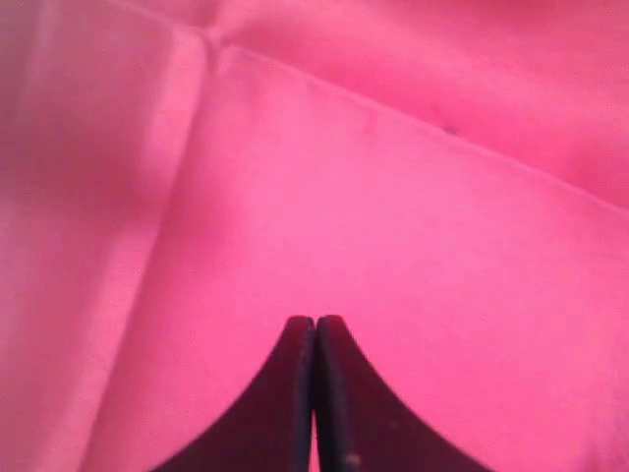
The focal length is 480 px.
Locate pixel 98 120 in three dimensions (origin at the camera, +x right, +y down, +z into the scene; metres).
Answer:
(-0.073, -0.033, 0.165)

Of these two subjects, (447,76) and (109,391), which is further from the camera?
(109,391)

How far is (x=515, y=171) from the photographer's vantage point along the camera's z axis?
6.15 inches

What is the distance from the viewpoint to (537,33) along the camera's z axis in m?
0.152

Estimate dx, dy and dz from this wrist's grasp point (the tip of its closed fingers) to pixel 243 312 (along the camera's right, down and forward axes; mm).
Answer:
(-24, 1, 48)

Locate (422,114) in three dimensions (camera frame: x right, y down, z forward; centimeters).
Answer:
(3.5, -3.3, 15.7)

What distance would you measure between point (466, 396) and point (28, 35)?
0.188m

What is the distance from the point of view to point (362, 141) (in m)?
0.160

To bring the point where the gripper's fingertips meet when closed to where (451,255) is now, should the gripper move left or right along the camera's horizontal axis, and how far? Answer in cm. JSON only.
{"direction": "right", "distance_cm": 4.6}

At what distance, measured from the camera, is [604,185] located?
151 mm

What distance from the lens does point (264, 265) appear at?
165 millimetres

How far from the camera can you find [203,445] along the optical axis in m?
0.066

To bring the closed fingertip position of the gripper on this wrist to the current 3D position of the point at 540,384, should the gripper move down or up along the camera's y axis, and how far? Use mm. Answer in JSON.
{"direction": "down", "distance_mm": 23}

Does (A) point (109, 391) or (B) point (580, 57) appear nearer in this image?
(B) point (580, 57)

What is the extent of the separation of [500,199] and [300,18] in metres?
0.087

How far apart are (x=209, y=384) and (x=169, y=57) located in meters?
0.113

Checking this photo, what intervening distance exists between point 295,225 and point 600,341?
10.4 centimetres

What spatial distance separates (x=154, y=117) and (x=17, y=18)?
0.054 meters

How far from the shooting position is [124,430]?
177 mm

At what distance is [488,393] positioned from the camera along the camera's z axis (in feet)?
0.532

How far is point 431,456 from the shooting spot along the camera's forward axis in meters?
0.064

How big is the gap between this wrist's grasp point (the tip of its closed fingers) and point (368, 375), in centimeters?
3.4

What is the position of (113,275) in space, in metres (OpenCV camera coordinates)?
(-0.070, 0.021, 0.171)
